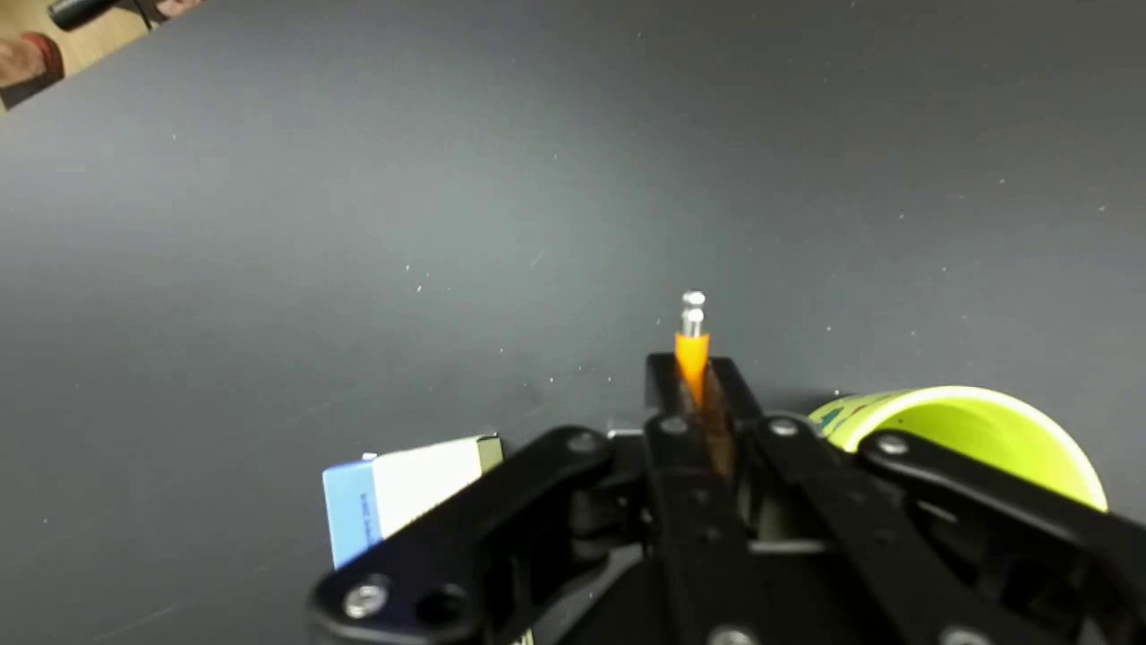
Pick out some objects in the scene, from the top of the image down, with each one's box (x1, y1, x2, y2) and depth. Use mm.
1. yellow-green cup: [809, 386, 1108, 512]; 229 mm
2. blue and white box: [322, 434, 503, 568]; 288 mm

